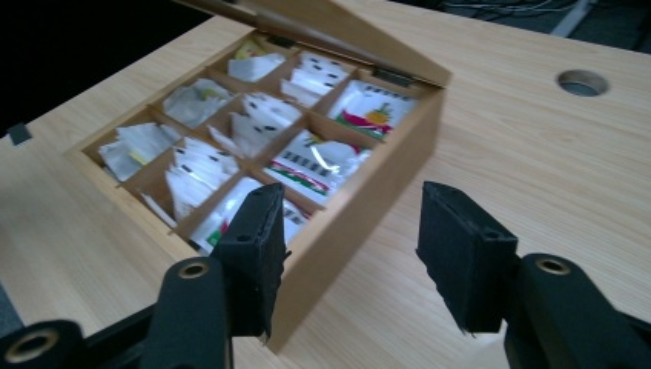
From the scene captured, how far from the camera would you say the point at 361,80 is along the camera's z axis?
0.983 ft

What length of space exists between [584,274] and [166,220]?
22.0 centimetres

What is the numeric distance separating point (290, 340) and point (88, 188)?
10.96 inches

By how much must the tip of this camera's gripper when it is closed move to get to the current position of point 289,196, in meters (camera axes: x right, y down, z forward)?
(-0.033, -0.001, 0.114)

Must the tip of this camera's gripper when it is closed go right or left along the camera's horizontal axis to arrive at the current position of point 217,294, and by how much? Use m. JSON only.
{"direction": "left", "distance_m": 0.028}

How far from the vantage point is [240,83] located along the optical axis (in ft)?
1.011

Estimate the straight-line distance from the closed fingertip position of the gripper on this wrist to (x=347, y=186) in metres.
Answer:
0.105

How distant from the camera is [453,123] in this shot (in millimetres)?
345

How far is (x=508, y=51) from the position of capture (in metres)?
0.411

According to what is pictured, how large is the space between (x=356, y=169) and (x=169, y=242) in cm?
12.8

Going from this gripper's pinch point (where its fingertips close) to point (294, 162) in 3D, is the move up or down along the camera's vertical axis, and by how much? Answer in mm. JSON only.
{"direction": "up", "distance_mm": 26}

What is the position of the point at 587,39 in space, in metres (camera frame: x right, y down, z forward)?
(1.165, -0.648, 1.465)

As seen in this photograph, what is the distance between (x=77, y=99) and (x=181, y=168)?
13.30 inches

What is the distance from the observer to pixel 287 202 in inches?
8.84

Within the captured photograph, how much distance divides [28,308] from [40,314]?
0.049ft

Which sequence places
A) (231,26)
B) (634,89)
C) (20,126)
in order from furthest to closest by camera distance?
(231,26) > (20,126) > (634,89)

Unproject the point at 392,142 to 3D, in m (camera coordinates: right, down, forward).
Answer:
(0.048, -0.031, 0.237)

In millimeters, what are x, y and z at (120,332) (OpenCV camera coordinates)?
(-37, 27, 61)

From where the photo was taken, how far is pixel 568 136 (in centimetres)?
31.7

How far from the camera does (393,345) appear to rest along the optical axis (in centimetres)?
22.5

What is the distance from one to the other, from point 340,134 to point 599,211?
0.716 ft

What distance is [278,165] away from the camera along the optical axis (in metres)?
0.251

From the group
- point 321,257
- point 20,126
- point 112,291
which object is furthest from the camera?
point 20,126

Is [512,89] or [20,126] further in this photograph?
[20,126]

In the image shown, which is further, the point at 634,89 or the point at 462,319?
the point at 634,89

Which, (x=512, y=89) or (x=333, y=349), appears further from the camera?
(x=512, y=89)

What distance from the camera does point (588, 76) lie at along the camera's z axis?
36.6cm
